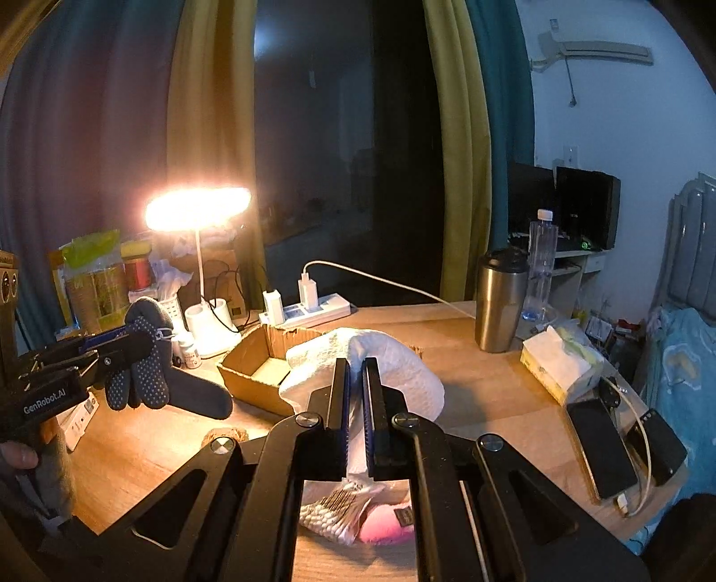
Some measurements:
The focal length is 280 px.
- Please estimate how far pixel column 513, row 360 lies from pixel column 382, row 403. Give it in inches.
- Around 16.3 inches.
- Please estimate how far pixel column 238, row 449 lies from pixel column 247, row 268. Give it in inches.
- Around 25.1 inches.
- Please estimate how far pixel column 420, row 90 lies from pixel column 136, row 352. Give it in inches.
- Around 46.7 inches.
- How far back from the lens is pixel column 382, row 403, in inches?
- It's about 3.6 inches away.
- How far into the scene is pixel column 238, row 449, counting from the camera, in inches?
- Approximately 2.5 inches.
